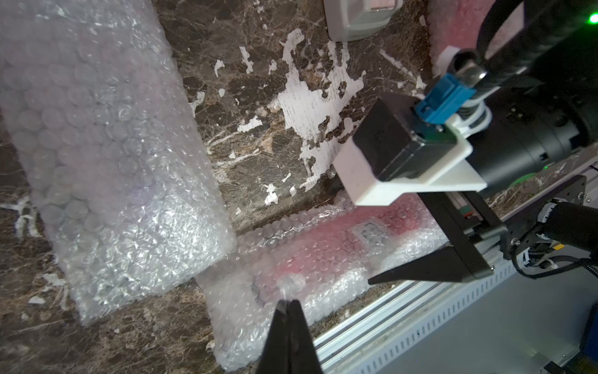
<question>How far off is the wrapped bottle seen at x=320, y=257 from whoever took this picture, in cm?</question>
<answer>Looks like 20.1 cm.</answer>
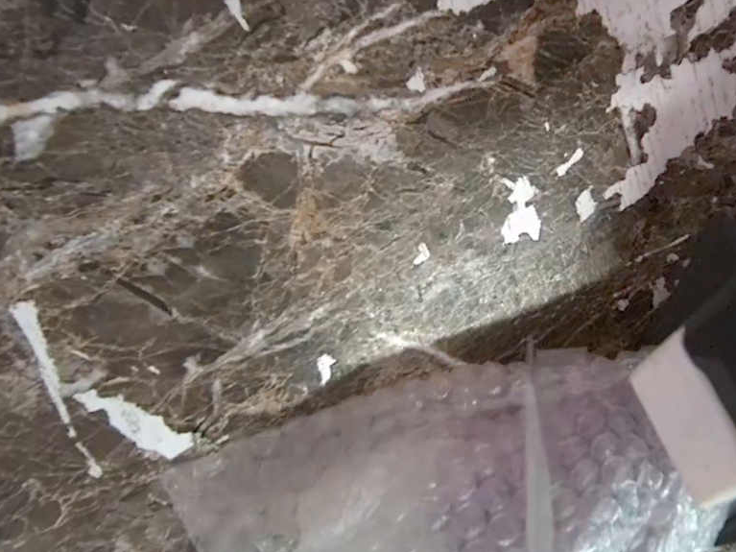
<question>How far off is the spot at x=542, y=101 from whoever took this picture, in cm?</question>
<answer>Looks like 20.4 cm.</answer>
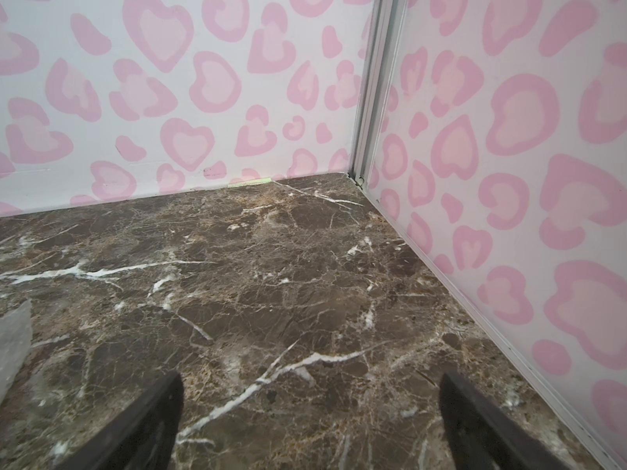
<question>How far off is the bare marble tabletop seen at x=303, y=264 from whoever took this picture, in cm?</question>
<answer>Looks like 30.7 cm.</answer>
